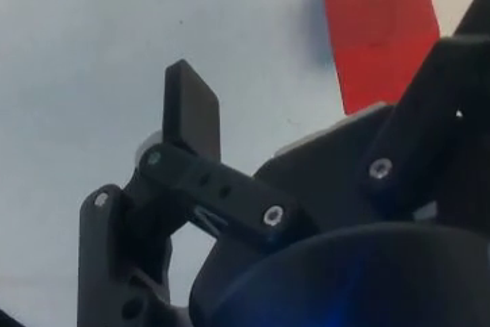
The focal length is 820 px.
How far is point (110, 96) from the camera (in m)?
0.48
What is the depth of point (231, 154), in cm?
52.0
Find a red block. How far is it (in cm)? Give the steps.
Pixel: (384, 30)
Edge pixels: (332, 48), (436, 25)
Size in pixels = √((436 - 332)² + (48 - 25)²) = 107 px
Physical size ≈ 4.7 cm
Depth = focal length · physical size / size in pixels = 820 · 4.7 / 107 = 36.0 cm
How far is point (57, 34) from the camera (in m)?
0.44
